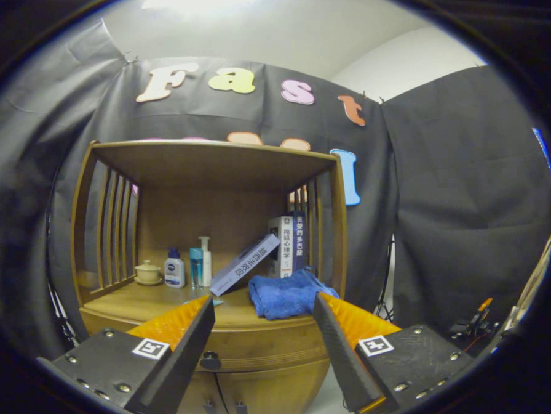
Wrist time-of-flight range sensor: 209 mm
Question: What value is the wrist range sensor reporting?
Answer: 209 mm

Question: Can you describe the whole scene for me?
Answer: A wooden cabinet with slatted sides stands in front of black sheeting decorated with colourful letters. Its open shelf holds a small lidded pot, some bottles, a few books and a blue cloth. Two gripper fingers with orange inner parts and black-and-white markers reach in from the bottom of the view.

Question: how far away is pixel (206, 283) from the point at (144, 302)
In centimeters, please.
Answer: Around 22.5 centimeters.

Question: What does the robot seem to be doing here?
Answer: It seems to be reaching toward the items on the cabinet shelf, perhaps to pick up or tidy one of them.

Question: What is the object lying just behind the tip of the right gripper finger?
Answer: It is a crumpled blue cloth that looks like a towel.

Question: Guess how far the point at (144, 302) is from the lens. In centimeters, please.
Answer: Estimated at 34.1 centimeters.

